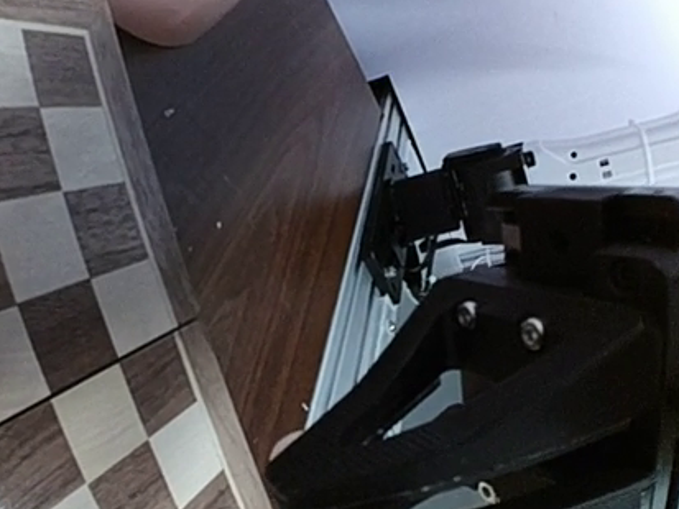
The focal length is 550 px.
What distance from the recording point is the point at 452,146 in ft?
2.425

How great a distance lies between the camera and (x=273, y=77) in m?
0.388

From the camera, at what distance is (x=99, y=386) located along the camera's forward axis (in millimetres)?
157

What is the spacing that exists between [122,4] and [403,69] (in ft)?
1.587

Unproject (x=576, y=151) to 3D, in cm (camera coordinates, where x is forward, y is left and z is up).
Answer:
(43.1, -19.9, 8.6)

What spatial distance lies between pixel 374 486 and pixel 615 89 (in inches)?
27.58

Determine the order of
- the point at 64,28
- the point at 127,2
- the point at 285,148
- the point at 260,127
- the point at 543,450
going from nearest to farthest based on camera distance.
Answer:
the point at 543,450 → the point at 64,28 → the point at 127,2 → the point at 260,127 → the point at 285,148

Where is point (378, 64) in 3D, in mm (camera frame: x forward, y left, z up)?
(662, -51, 236)

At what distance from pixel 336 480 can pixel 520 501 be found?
0.041 metres

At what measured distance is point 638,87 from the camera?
631 millimetres

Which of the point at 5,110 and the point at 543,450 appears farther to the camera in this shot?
the point at 5,110

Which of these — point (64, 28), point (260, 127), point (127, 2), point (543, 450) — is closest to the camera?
point (543, 450)

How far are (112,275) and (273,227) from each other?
0.170 meters

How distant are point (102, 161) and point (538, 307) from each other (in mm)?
149

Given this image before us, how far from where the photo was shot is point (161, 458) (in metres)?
0.173

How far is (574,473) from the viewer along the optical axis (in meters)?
0.109

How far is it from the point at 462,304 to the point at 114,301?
11.2cm

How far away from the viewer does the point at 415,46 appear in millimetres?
638

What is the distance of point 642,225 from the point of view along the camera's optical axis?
11.1 centimetres

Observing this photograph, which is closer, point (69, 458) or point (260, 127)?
point (69, 458)

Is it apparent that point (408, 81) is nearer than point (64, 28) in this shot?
No

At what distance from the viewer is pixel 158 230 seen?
200 mm

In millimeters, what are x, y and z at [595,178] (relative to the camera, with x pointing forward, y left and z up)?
(429, -216, 64)
